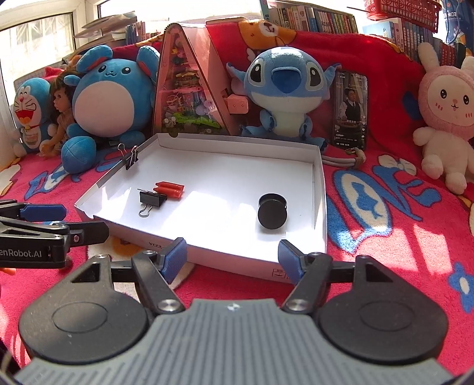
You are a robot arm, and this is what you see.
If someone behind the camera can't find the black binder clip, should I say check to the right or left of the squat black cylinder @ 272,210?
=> left
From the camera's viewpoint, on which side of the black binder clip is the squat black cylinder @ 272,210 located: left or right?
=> right
